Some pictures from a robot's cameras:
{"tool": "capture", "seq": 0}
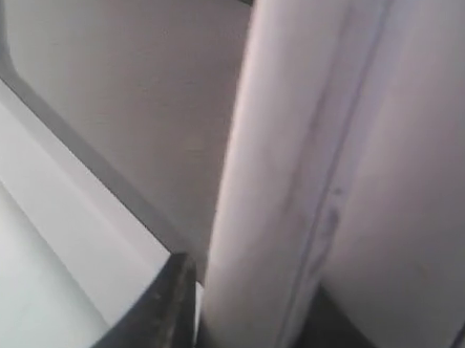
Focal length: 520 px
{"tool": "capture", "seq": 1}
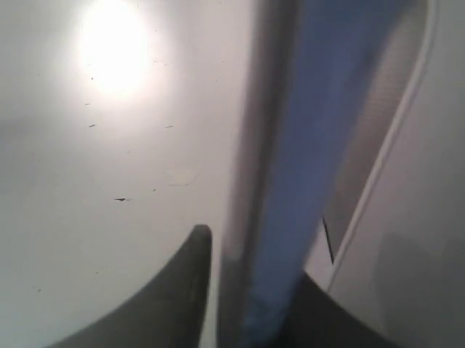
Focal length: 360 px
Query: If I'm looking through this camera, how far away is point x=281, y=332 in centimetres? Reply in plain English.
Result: Approximately 6.6 cm.
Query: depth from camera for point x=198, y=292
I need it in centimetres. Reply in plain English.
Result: The camera is 8.4 cm from point x=198, y=292.
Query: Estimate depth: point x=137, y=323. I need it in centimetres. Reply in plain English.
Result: Somewhere near 6.5 cm.
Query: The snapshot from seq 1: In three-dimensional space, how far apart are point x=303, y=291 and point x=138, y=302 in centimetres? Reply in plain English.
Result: approx 3.6 cm
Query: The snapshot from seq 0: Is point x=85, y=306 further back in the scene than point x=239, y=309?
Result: yes
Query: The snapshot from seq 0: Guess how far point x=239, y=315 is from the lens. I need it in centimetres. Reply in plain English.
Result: Estimated at 9.2 cm.
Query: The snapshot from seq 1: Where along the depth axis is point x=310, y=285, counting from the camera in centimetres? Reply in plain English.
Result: 8.4 cm or so.
